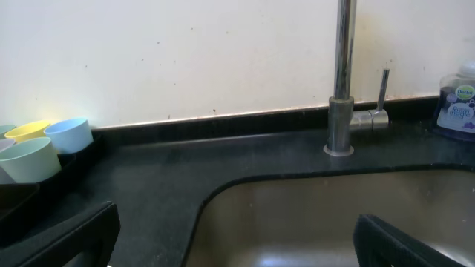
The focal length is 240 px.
how far do I still have to push forward to be even with the faucet
Use mm.

269

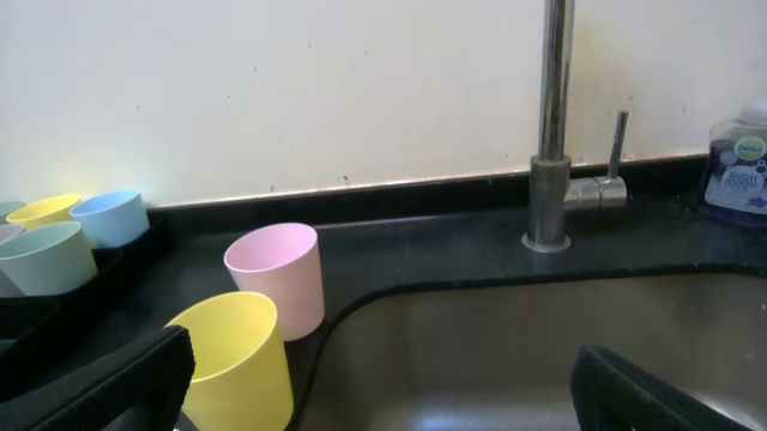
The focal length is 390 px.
how far do I still have to push forward to be even with the shallow black plastic tray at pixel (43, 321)
Use mm.

153

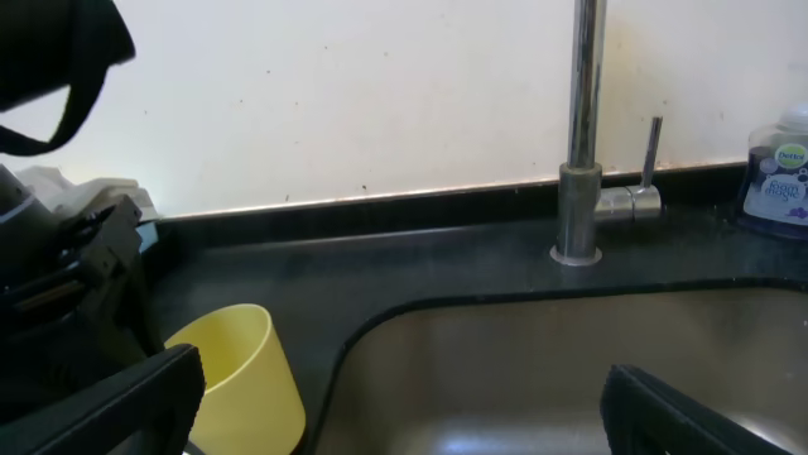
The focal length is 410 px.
how far do I still have to push forward to be even with the yellow cup
Use mm.

57

